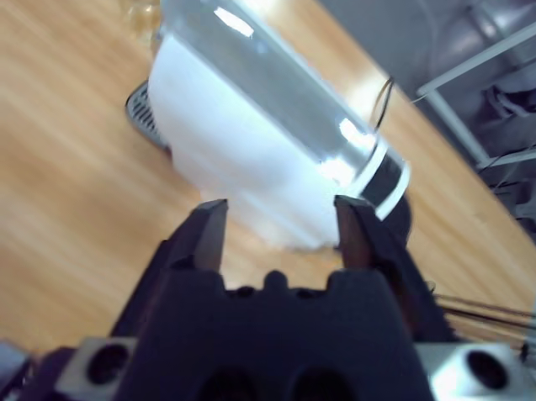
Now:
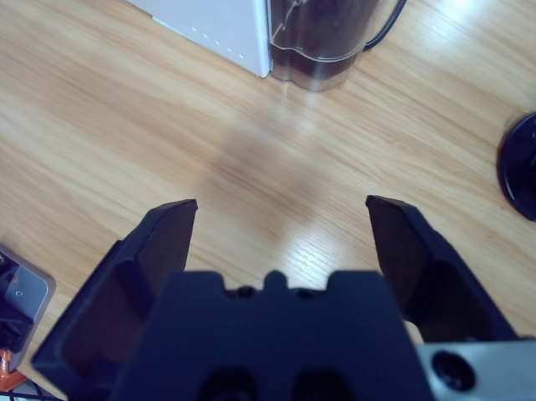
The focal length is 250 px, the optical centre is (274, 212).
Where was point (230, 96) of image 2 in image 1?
[243, 250]
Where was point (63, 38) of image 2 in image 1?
[122, 188]
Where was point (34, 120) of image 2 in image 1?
[84, 251]
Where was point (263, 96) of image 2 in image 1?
[263, 252]
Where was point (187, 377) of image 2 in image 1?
on the gripper
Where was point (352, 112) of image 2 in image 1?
[311, 267]
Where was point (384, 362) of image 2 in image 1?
on the gripper
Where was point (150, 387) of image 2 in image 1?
on the gripper
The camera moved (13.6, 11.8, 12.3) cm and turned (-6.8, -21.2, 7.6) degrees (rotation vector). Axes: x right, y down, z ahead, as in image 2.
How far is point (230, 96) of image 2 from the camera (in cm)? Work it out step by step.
In image 1: (243, 250)
Lens distortion: small
With the camera's turn undone = (243, 250) rotated by (6.8, 21.2, -7.6) degrees = (340, 218)
Parallax in y = 218 - 96 = 122 px
Pixels from centre = 218 - 212 = 6 px
Depth = (focal length * move down - pixels from centre * move ahead) / parallax = (250 * 11.8 - 6 * 12.3) / 122 = (2950 - 73.8) / 122 = 2876.2 / 122 = 23.6 cm
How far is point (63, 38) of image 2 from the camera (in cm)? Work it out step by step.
In image 1: (122, 188)
Lens distortion: too large to triangulate
Depth ≈ 23.6 cm
